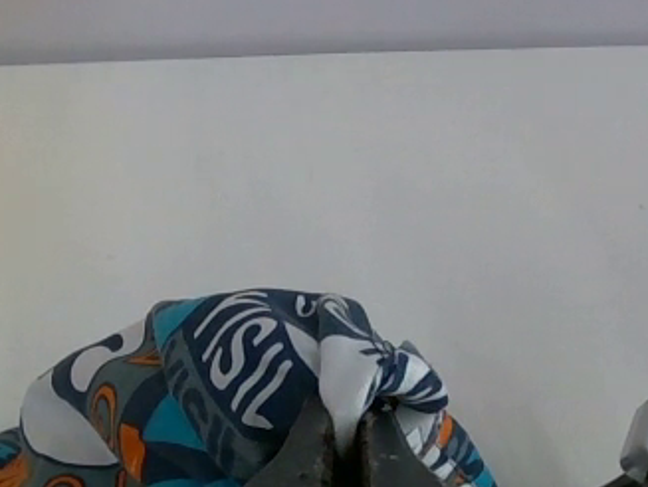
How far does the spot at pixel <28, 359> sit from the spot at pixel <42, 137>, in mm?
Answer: 220 mm.
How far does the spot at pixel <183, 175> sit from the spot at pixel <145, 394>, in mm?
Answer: 539 mm.
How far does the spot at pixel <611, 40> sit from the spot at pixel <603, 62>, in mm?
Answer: 39 mm.
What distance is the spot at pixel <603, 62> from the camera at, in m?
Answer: 0.880 m.
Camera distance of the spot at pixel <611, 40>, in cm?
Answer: 90.0 cm.
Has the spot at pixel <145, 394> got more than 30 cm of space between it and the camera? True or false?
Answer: False.
